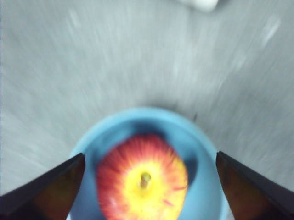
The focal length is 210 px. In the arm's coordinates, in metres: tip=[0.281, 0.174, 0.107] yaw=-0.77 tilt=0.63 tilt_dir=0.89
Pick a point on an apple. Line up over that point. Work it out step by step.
Apple: pixel (143, 184)
Where the gripper would land: (153, 159)
Error right in the picture ≈ -0.007 m
Error up in the picture ≈ -0.016 m
Picture right, in the arm's axes = (cos(yaw), sin(yaw)) = (cos(-0.77), sin(-0.77)) = (0.718, -0.696)
Picture up, in the arm's axes = (-sin(yaw), cos(yaw)) = (0.696, 0.718)
Move = error right * picture right + error up * picture up = -0.007 * (0.718, -0.696) + (-0.016) * (0.696, 0.718) = (-0.016, -0.007) m
Goal = tip + move = (0.281, 0.174) + (-0.016, -0.007) = (0.265, 0.167) m
Distance to move = sqrt((-0.016)^2 + (-0.007)^2) = 0.017 m
Lined up to begin with (within 0.02 m)? 0.017 < 0.02, so yes
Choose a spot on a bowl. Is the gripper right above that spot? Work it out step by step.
Bowl: pixel (202, 160)
Where the gripper would land: (153, 159)
Error right in the picture ≈ 0.040 m
Error up in the picture ≈ 0.001 m
Picture right, in the arm's axes = (cos(yaw), sin(yaw)) = (cos(-0.77), sin(-0.77)) = (0.718, -0.696)
Picture up, in the arm's axes = (-sin(yaw), cos(yaw)) = (0.696, 0.718)
Move = error right * picture right + error up * picture up = 0.040 * (0.718, -0.696) + 0.001 * (0.696, 0.718) = (0.029, -0.027) m
Goal = tip + move = (0.281, 0.174) + (0.029, -0.027) = (0.310, 0.147) m
Distance to move = sqrt(0.029^2 + (-0.027)^2) = 0.040 m
Lined up (within 0.02 m)? 0.040 >= 0.02, so no
